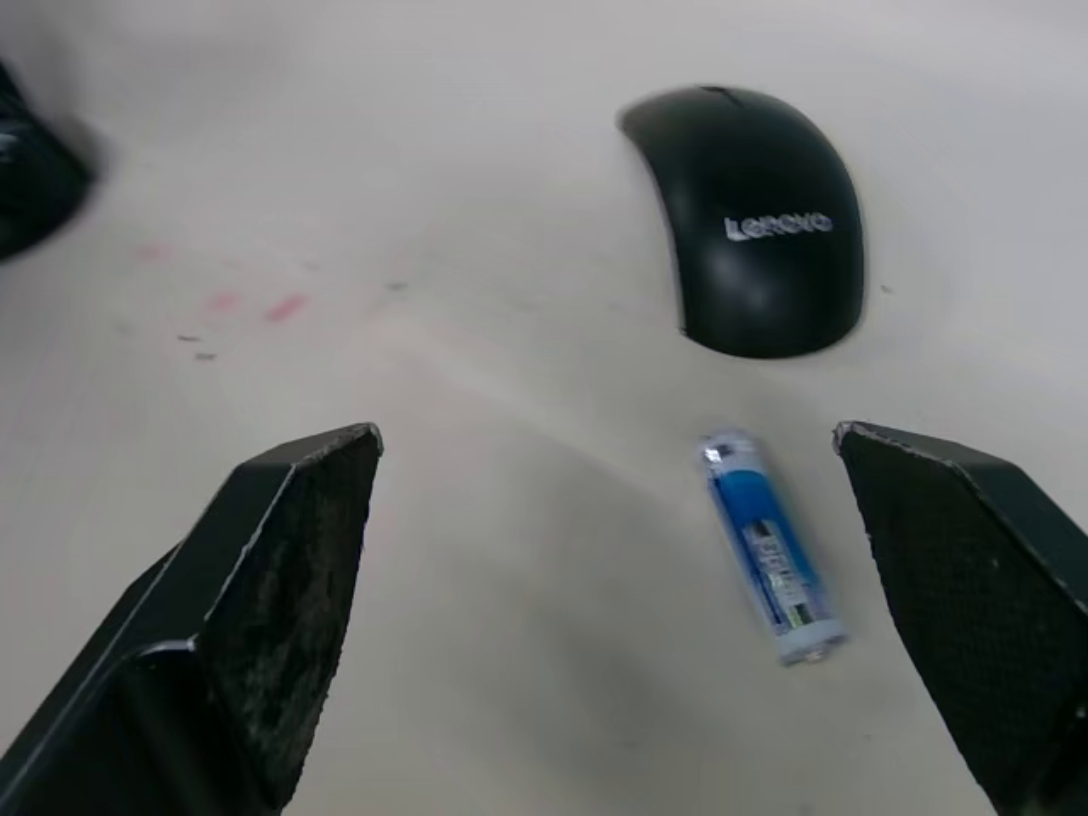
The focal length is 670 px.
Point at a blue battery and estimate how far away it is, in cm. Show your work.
Location: (784, 582)
Edges: (714, 434), (818, 657)
Span in the image = √((818 - 714)² + (657 - 434)²) = 246 px
Actual span ≈ 5.3 cm
Distance = focal length × actual span / span in the image = 670 × 5.3 / 246 = 14.4 cm
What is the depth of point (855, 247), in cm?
17.6
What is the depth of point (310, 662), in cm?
7.1
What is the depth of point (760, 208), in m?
0.17
